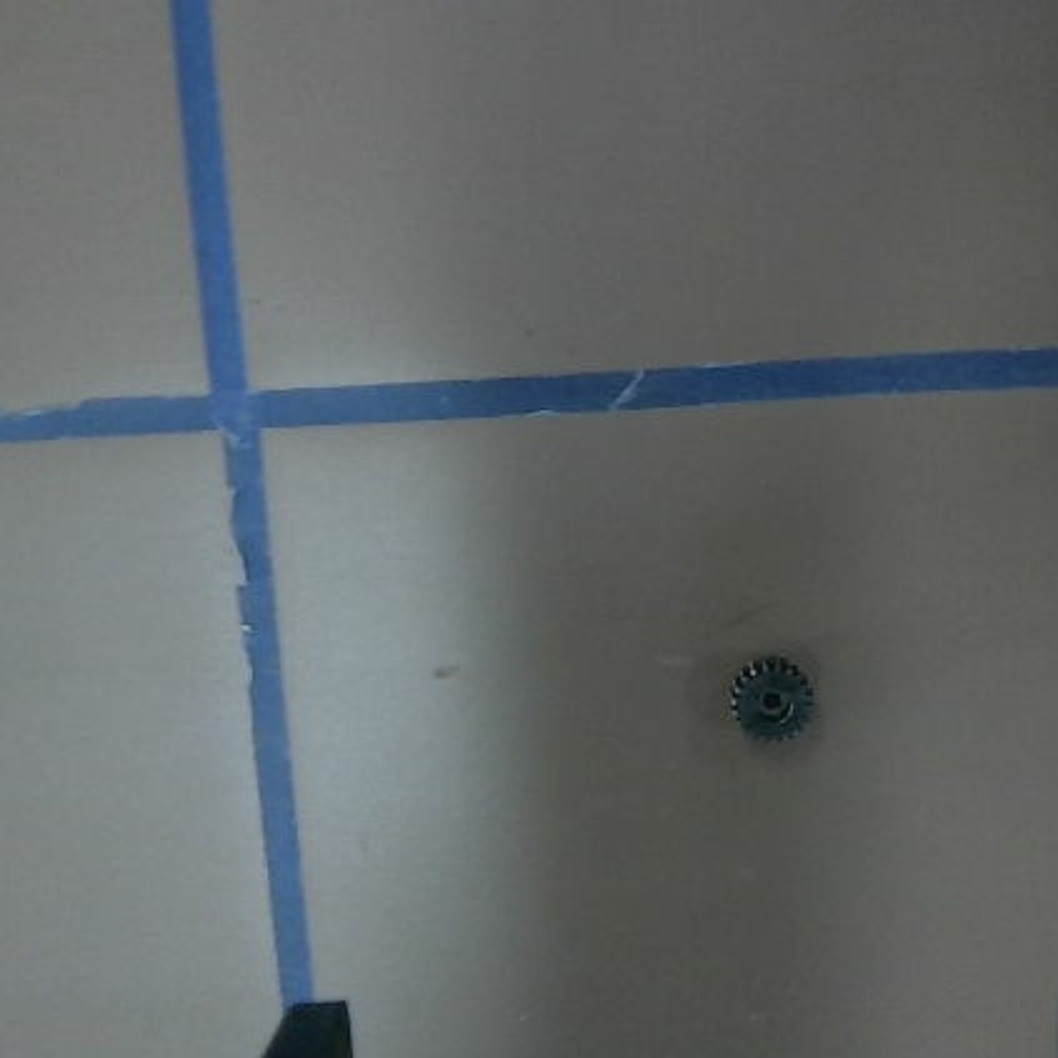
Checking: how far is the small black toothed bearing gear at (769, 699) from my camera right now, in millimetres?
Roughly 314 millimetres
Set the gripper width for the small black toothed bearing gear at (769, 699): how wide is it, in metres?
Roughly 0.022 metres
